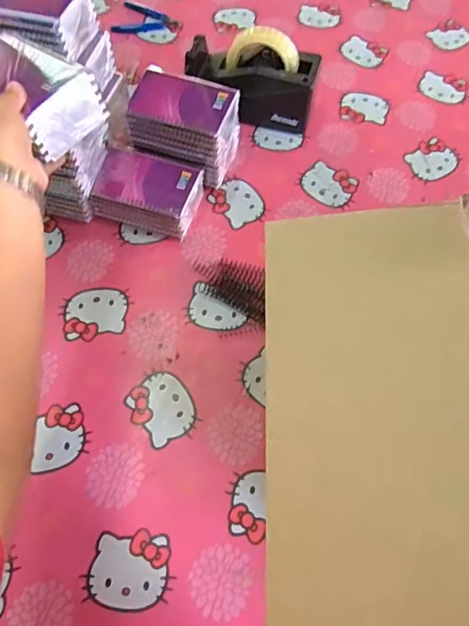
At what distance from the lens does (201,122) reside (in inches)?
24.96

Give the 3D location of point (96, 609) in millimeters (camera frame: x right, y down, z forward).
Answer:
(-138, 295, 490)

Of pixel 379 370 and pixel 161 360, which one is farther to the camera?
pixel 161 360

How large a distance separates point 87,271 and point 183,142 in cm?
21.5

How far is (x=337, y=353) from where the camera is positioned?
299 millimetres

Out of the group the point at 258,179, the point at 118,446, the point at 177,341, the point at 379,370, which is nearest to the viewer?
the point at 379,370

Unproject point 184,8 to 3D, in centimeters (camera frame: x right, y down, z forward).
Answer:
(-9.3, -57.4, 92.9)

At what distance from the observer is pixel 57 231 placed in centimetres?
68.8

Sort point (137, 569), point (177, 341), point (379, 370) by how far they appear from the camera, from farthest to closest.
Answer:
point (177, 341), point (137, 569), point (379, 370)

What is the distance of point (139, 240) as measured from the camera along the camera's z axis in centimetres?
68.8

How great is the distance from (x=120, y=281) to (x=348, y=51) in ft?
1.919

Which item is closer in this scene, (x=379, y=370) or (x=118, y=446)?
(x=379, y=370)

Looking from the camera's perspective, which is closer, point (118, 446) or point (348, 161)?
point (118, 446)

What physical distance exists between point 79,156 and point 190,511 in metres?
0.424

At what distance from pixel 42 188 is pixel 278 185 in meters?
0.398

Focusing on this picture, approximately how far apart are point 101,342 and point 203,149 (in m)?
0.288

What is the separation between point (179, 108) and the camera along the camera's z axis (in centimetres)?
64.0

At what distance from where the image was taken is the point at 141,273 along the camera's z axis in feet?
2.176

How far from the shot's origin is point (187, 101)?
64.3 centimetres

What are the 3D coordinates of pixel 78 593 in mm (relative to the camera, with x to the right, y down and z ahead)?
(-157, 283, 496)

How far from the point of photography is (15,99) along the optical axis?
1.474ft

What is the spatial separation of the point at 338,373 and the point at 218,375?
0.312m

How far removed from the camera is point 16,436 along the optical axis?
335 mm
